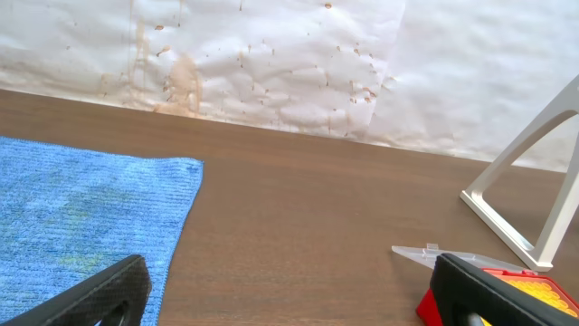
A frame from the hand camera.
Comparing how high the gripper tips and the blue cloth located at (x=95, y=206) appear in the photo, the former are lower.
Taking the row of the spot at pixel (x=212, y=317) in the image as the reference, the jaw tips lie above it.
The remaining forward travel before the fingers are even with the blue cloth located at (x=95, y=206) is 0.191 m.
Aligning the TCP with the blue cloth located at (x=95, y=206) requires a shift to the left.
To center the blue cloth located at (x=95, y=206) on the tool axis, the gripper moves 0.228 m left and 0.118 m down.
